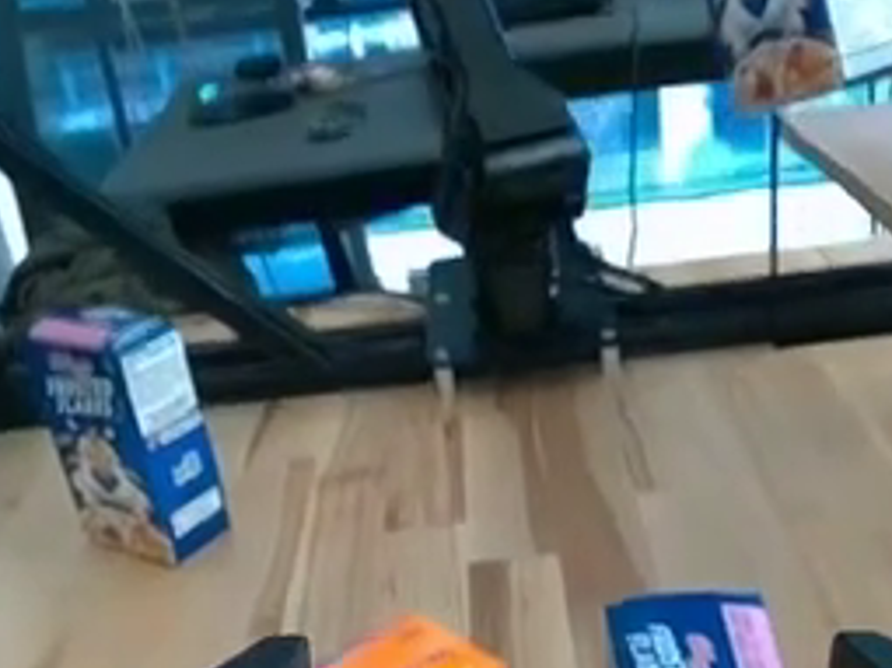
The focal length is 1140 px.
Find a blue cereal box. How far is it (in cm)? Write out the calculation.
Position in the image: (110, 361)
Edge pixels: (93, 310), (162, 560)
Span in pixels = √((162 - 93)² + (560 - 310)²) = 259 px
Physical span ≈ 13.0 cm
Distance = focal length × physical span / span in pixels = 1140 × 13.0 / 259 = 57.2 cm
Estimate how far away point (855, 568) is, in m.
0.520
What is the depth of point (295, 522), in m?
0.613
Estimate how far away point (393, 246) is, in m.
1.078
